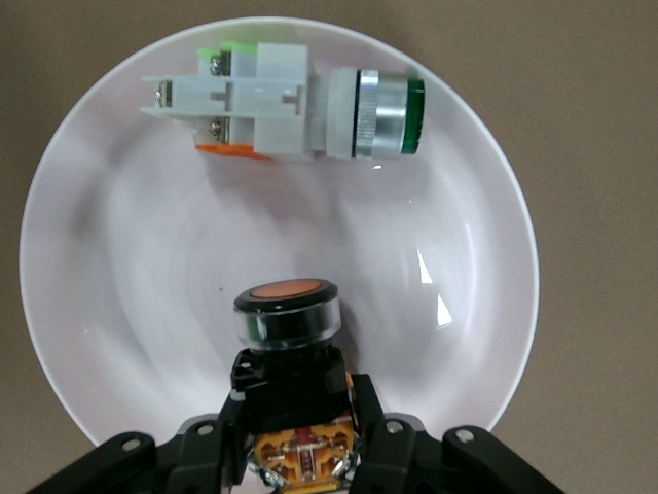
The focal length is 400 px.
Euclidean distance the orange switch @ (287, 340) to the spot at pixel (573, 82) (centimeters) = 13.2
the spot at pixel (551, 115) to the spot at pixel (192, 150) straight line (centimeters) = 13.1
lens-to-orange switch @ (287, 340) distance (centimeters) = 12.3
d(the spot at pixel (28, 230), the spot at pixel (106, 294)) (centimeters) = 3.6
